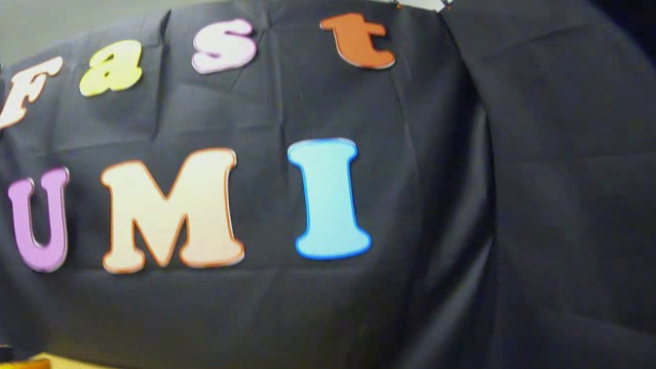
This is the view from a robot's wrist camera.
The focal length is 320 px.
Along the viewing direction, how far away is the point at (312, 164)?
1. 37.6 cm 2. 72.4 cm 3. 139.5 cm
2. 72.4 cm
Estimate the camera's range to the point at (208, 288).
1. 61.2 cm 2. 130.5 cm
1. 61.2 cm
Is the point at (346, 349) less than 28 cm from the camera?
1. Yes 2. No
2. No
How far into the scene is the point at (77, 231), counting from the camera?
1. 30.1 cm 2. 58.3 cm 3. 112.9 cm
2. 58.3 cm
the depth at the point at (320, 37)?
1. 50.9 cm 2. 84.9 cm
2. 84.9 cm
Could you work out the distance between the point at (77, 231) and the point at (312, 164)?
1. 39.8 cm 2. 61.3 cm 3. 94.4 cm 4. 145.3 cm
2. 61.3 cm
